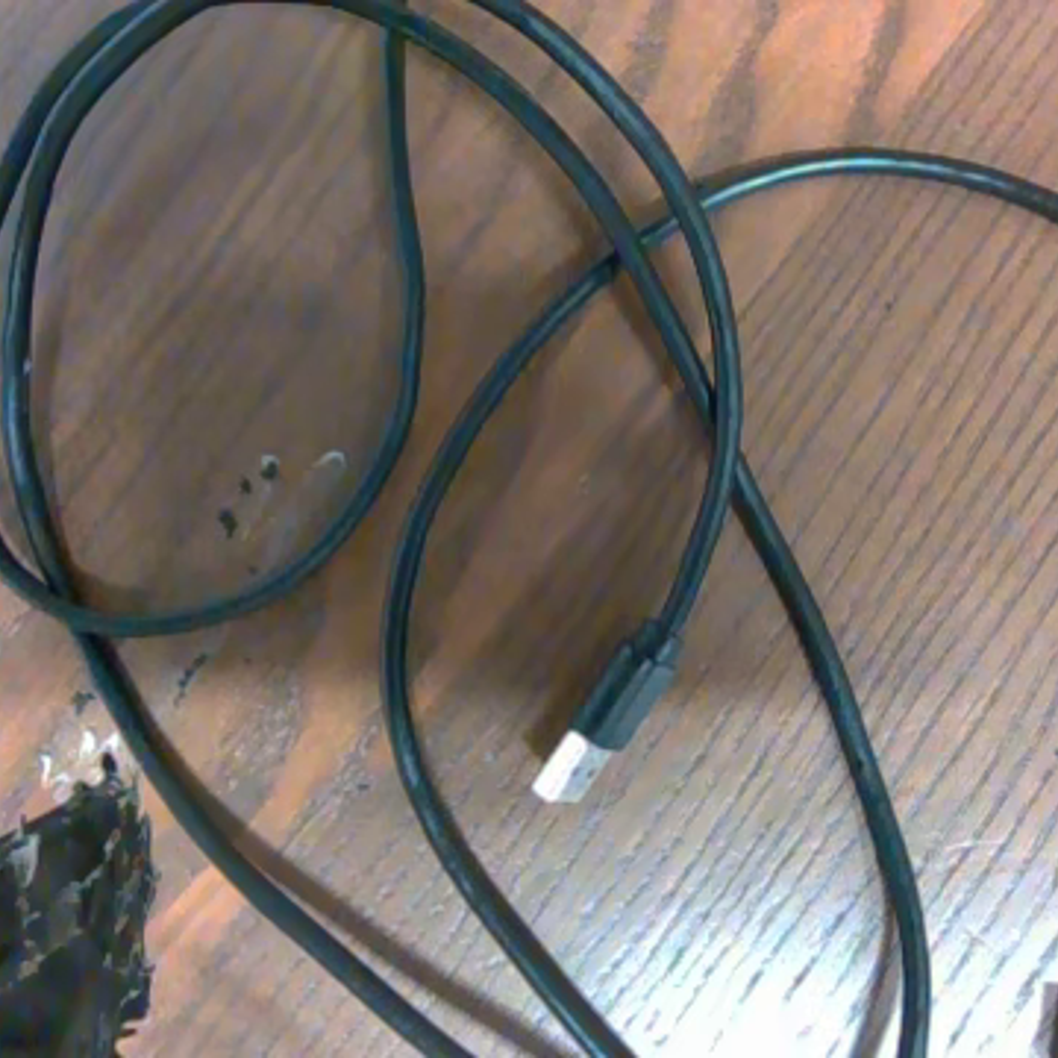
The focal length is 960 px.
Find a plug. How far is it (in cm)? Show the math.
Position in the image: (636, 677)
Opposite edges: (548, 799), (666, 634)
Size in pixels = √((666 − 548)² + (799 − 634)²) = 203 px
Physical size ≈ 3.4 cm
Distance = focal length × physical size / size in pixels = 960 × 3.4 / 203 = 16.1 cm
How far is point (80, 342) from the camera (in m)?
0.184
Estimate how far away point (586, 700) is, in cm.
16.3
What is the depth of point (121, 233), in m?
0.187
